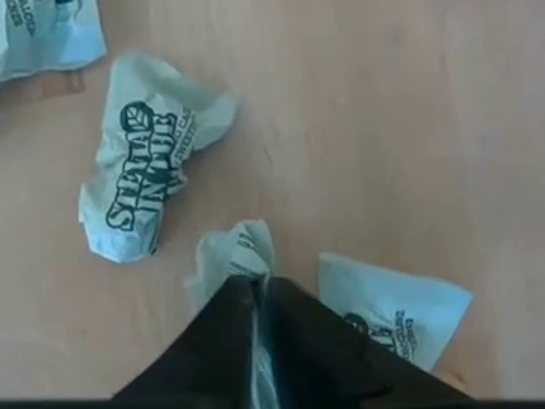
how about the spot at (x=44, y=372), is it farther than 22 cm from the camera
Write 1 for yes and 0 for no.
0
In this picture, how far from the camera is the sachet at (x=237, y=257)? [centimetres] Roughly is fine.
11 cm
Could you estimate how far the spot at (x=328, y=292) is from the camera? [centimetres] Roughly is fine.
12 cm
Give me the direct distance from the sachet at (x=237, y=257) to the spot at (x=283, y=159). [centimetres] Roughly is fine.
3 cm
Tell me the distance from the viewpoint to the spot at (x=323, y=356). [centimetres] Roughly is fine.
7 cm
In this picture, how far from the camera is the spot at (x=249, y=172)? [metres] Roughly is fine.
0.12 m
